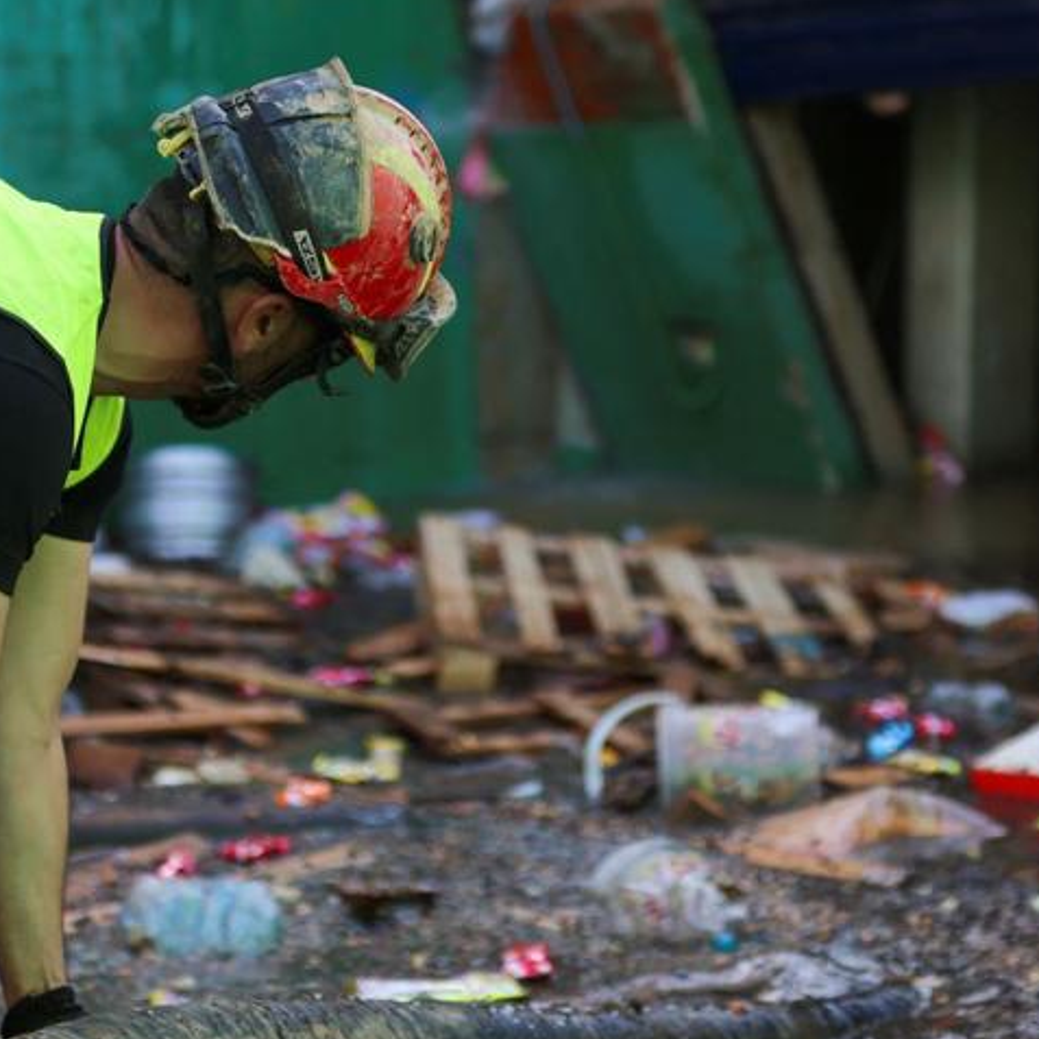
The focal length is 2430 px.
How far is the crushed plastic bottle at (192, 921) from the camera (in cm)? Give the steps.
Opposite edges: (121, 916), (282, 916)
Physical size ~ 34.8 cm
Size in the image = 282 - 121 = 161 px
Depth = focal length * physical size / size in the image = 2430 * 34.8 / 161 = 525.2 cm
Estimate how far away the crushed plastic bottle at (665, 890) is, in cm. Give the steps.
Opposite edges: (588, 878), (744, 912)
Physical size ~ 35.8 cm
Size in the image = sqrt((744 - 588)**2 + (912 - 878)**2) = 160 px
Depth = focal length * physical size / size in the image = 2430 * 35.8 / 160 = 543.7 cm
